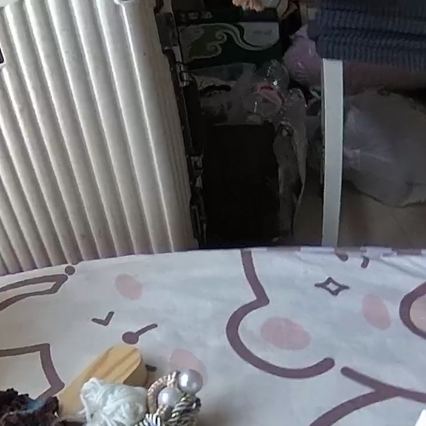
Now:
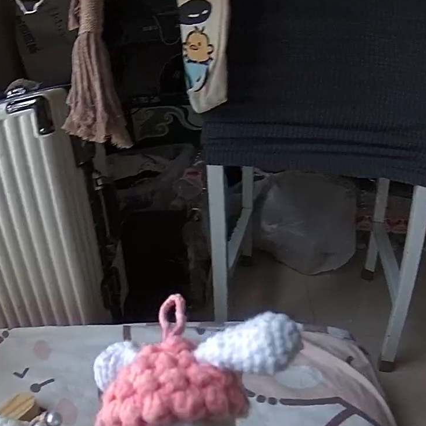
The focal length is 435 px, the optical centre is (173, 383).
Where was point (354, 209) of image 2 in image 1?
out of view
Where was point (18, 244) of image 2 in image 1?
[85, 150]
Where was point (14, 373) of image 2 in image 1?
[93, 320]
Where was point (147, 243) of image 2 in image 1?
[230, 161]
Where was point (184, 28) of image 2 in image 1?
out of view
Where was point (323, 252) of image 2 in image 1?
[411, 182]
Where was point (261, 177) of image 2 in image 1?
hidden
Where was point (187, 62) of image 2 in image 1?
out of view
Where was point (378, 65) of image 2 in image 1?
out of view
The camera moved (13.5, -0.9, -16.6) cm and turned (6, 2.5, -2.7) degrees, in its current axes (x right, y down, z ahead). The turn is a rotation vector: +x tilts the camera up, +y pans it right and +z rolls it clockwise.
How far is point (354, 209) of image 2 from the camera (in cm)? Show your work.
Same point in image 1: out of view, so can't triangulate
Depth ~ 102.1 cm
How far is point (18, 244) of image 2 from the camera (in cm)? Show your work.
Same point in image 1: (85, 150)
Lens distortion: too large to triangulate
Depth ~ 63.9 cm
